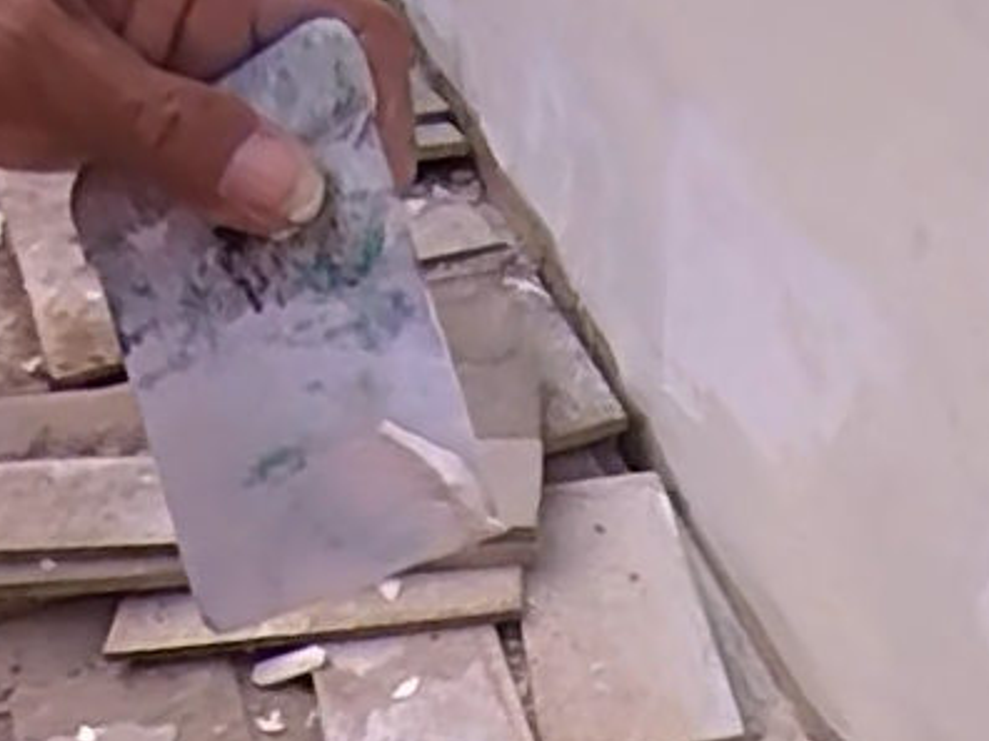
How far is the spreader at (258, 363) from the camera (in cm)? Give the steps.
Endpoints: (235, 66), (397, 578)
Real span ≈ 11.0 cm
Span in pixels = sqrt((397 - 235)^2 + (578 - 66)^2) = 537 px
Focal length ≈ 1410 px
Distance from the camera = focal length * real span / span in pixels = 1410 * 11.0 / 537 = 28.9 cm
